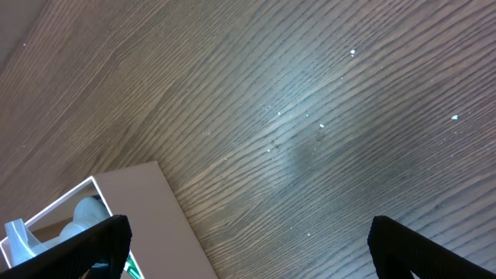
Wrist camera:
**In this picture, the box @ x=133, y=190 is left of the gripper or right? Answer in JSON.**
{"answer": "left"}

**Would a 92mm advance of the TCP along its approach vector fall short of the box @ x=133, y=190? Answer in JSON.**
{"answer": true}

